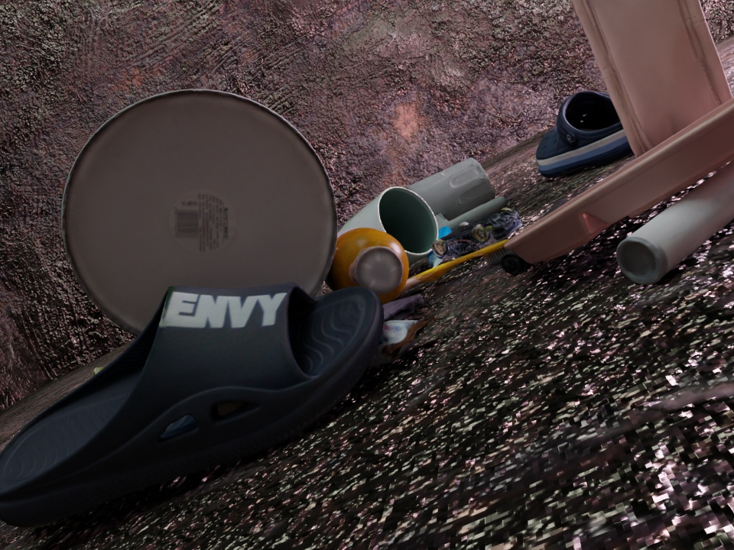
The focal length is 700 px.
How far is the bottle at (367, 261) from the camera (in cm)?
61.4
